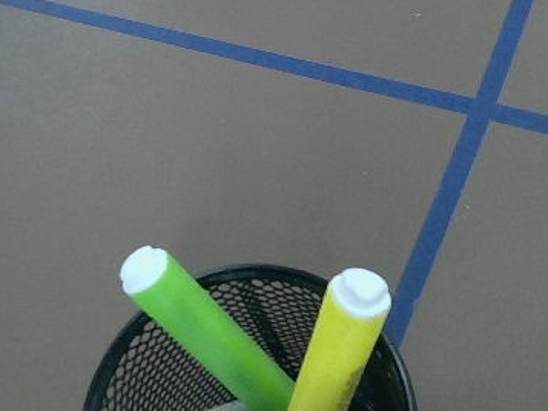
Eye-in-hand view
<question>If I'm looking through this camera, how far away is the yellow pen near (323, 399)?</question>
<answer>17.4 centimetres.</answer>
<question>Report the depth value at the green pen near (223, 338).</question>
<answer>18.2 centimetres.</answer>
<question>Measure the yellow pen near (323, 399) to point (340, 227), straight line.</question>
<answer>14.9 centimetres.</answer>
<question>How far does the camera sit from point (370, 39)?</question>
<answer>36.7 centimetres.</answer>
<question>In terms of depth, which comes first from the camera: point (340, 227) or the cup near (131, 393)?</question>
<answer>The cup near (131, 393).</answer>
<question>Measure the cup near (131, 393) to point (508, 332), straight line.</question>
<answer>14.8 centimetres.</answer>
